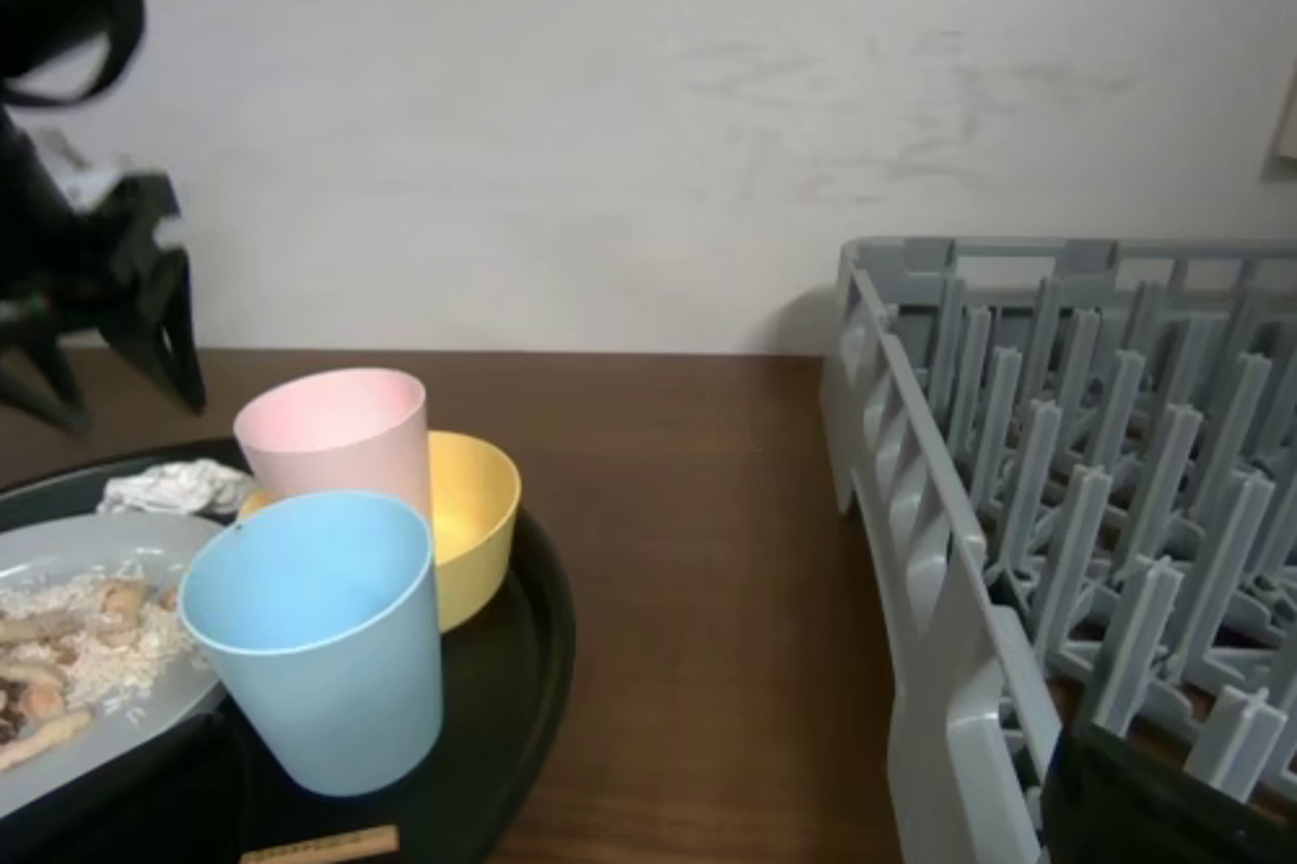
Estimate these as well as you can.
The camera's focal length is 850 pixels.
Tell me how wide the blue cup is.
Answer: 66 mm
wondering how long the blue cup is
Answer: 100 mm
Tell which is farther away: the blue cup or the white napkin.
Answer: The white napkin
